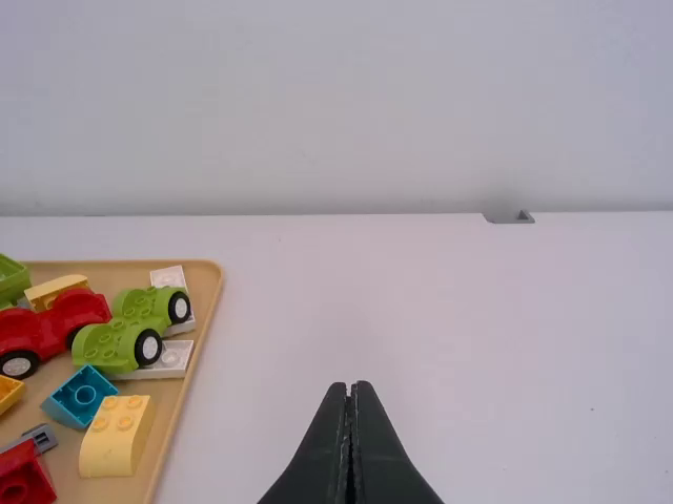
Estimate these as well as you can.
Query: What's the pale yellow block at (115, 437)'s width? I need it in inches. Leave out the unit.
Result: 1.4
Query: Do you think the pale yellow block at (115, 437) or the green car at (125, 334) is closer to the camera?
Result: pale yellow block
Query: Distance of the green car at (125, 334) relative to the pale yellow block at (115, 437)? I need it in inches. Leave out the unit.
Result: 3.0
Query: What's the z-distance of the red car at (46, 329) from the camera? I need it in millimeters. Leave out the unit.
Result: 340
